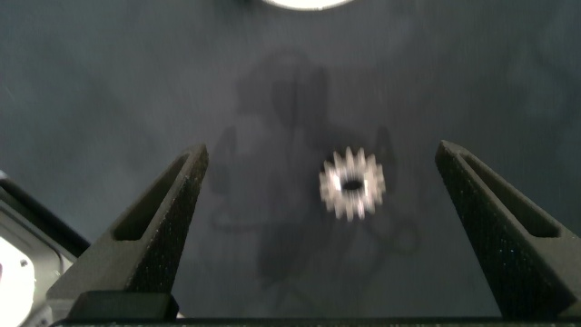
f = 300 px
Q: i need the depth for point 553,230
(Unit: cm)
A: Somewhere near 8.0 cm.
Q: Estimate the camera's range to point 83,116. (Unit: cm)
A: Close to 20.2 cm.
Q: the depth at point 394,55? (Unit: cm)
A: Its depth is about 18.9 cm.
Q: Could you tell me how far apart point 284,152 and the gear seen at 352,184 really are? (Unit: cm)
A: Close to 5.2 cm.
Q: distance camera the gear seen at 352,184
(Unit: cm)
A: Close to 19.5 cm.
